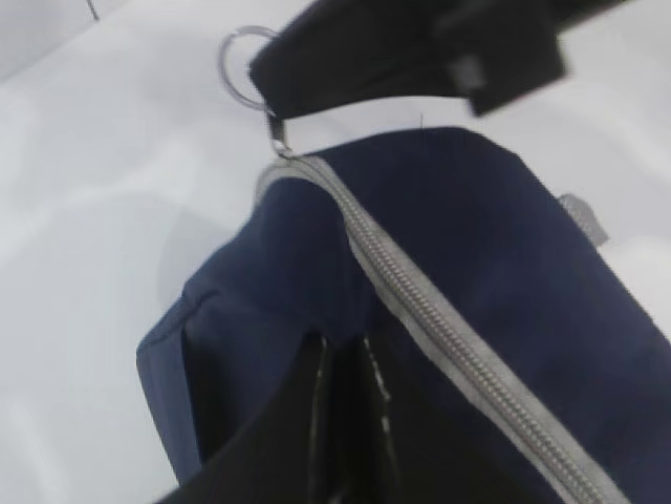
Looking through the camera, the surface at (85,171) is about 38.0 cm away.
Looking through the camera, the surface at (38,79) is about 40.8 cm away.
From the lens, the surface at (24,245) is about 35.8 cm away.
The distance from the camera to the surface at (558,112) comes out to 43.2 cm.
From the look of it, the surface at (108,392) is 32.6 cm from the camera.
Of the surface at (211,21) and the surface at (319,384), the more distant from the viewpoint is the surface at (211,21).
